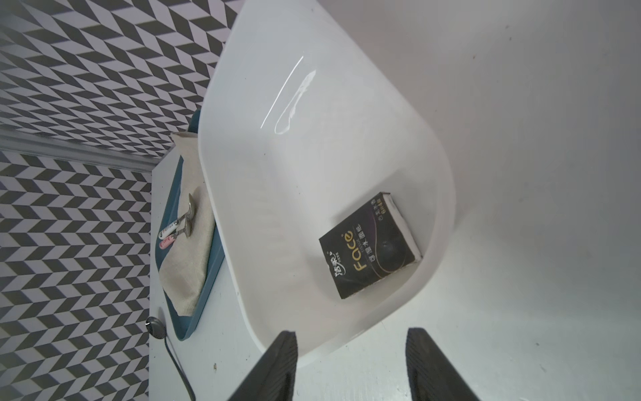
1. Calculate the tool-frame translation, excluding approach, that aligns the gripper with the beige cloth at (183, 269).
23.8cm left, 15.3cm down.
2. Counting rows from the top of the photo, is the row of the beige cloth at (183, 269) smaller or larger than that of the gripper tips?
Smaller.
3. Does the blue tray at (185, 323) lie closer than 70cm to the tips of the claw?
Yes.
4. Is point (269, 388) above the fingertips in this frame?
No.
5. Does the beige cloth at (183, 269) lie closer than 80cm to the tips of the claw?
Yes.
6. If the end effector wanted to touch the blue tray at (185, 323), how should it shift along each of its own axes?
24.1cm left, 23.4cm down, 18.4cm forward.
